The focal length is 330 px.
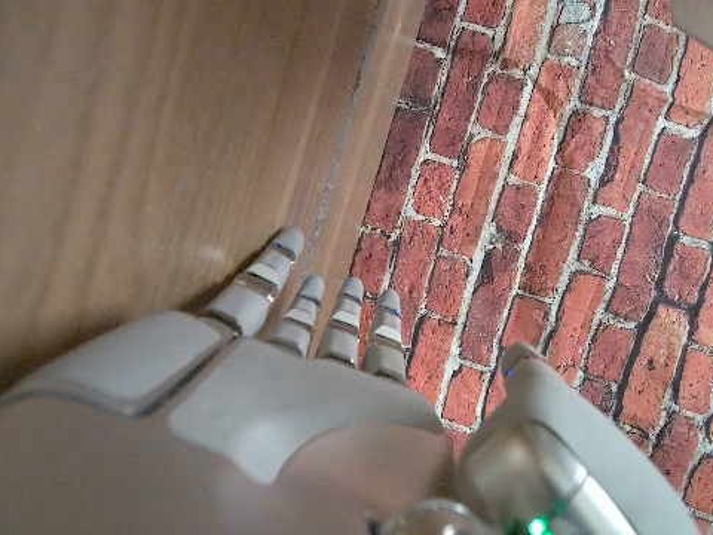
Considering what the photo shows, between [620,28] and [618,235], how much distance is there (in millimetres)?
298

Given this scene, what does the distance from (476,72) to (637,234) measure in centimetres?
35.0

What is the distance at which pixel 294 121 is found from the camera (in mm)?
168

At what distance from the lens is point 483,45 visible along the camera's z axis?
0.519 meters

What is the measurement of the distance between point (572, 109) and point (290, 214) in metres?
0.531

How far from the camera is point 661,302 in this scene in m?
0.484

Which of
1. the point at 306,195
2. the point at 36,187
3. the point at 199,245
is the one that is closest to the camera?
the point at 36,187

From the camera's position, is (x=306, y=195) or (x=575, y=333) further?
(x=575, y=333)

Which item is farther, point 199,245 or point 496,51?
point 496,51

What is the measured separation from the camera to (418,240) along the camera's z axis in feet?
1.741

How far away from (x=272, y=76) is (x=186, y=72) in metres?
0.050

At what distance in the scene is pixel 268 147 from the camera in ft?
0.490

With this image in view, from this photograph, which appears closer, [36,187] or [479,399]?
[36,187]

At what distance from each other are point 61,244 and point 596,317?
24.51 inches

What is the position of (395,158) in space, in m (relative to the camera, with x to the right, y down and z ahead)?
(0.066, -0.162, 0.533)

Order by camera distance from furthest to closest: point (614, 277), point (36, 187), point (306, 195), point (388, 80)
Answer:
point (614, 277) → point (388, 80) → point (306, 195) → point (36, 187)

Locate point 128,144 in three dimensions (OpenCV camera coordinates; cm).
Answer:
(-5.3, -2.6, 8.2)

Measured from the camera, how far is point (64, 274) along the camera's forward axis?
77mm

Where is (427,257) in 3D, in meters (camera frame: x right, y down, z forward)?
(0.117, -0.014, 0.530)

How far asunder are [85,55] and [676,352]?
0.716 m

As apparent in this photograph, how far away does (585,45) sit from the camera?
50.0 centimetres

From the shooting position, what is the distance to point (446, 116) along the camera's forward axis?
0.528m

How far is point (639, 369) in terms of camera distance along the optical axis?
49.0 centimetres
